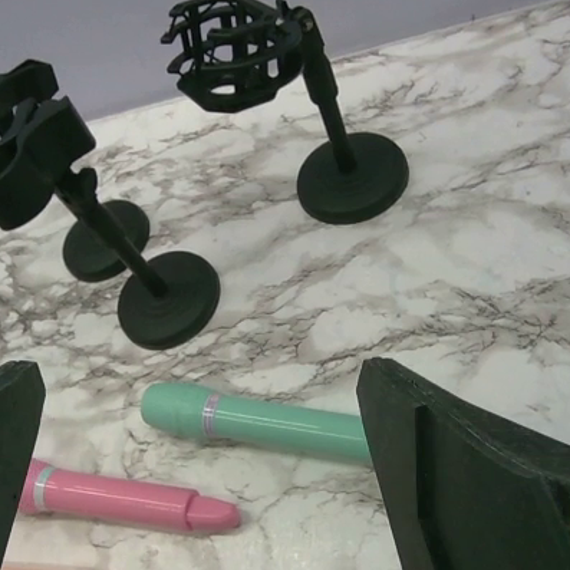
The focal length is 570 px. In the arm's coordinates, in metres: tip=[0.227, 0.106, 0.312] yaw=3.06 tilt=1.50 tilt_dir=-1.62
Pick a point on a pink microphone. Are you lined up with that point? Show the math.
Pink microphone: at (53, 490)
Spot straight below the gripper: (387, 568)
Gap right in the picture ≈ -0.254 m
Gap up in the picture ≈ 0.072 m
Picture right, in the arm's axes = (cos(yaw), sin(yaw)) = (cos(3.06), sin(3.06)) = (-0.997, 0.082)
Picture up, in the arm's axes = (-sin(yaw), cos(yaw)) = (-0.082, -0.997)
Move = gap right · picture right + gap up · picture up = -0.254 · (-0.997, 0.082) + 0.072 · (-0.082, -0.997) = (0.247, -0.093) m
New position = tip + move = (0.227, 0.106) + (0.247, -0.093) = (0.474, 0.013) m
Length of the move = √(0.247² + (-0.093)²) = 0.264 m
Lined up (within 0.02 m)? 0.264 ≥ 0.02, so no
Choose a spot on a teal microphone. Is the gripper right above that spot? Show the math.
Teal microphone: at (187, 411)
Spot straight below the gripper: (387, 568)
Gap right in the picture ≈ -0.131 m
Gap up in the picture ≈ 0.120 m
Picture right, in the arm's axes = (cos(yaw), sin(yaw)) = (cos(3.06), sin(3.06)) = (-0.997, 0.082)
Picture up, in the arm's axes = (-sin(yaw), cos(yaw)) = (-0.082, -0.997)
Move = gap right · picture right + gap up · picture up = -0.131 · (-0.997, 0.082) + 0.120 · (-0.082, -0.997) = (0.121, -0.130) m
New position = tip + move = (0.227, 0.106) + (0.121, -0.130) = (0.348, -0.024) m
Length of the move = √(0.121² + (-0.130)²) = 0.178 m
Lined up (within 0.02 m)? 0.178 ≥ 0.02, so no
